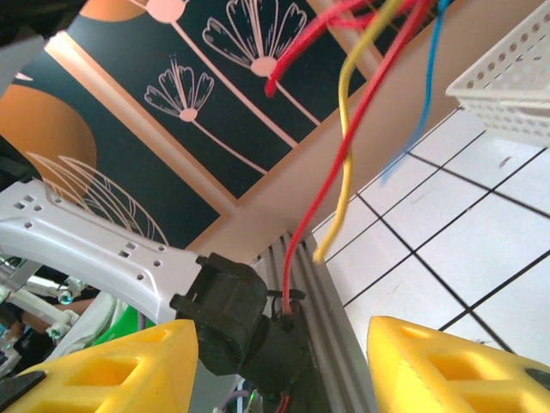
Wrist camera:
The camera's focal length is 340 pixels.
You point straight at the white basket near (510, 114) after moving 22.8 cm to the right and 1.0 cm up.
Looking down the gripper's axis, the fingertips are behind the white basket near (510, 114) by 26.9 cm.
